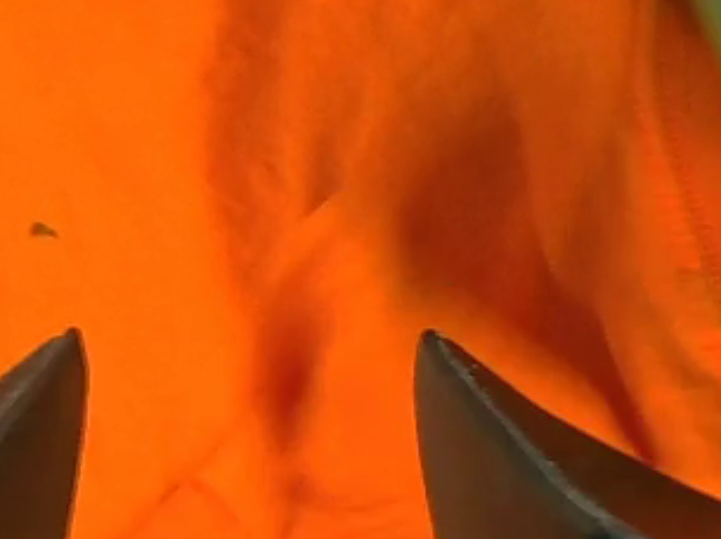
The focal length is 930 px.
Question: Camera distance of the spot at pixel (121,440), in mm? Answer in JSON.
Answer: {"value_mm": 301}

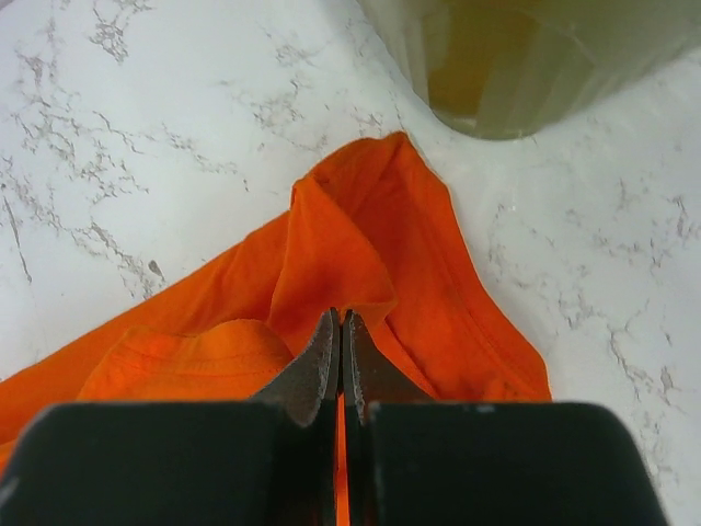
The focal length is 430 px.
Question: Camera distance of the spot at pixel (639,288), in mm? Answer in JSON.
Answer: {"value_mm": 234}

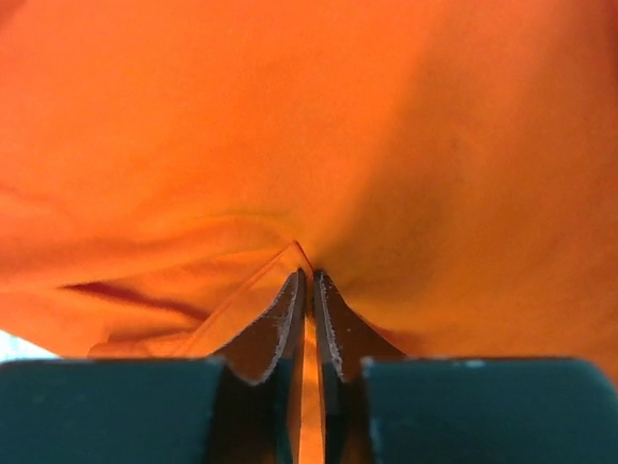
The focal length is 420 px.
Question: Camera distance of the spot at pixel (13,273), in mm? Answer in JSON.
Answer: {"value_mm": 172}

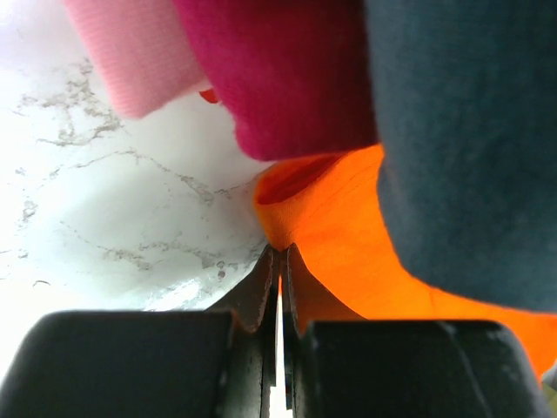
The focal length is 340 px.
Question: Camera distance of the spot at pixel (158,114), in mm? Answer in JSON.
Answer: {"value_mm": 107}

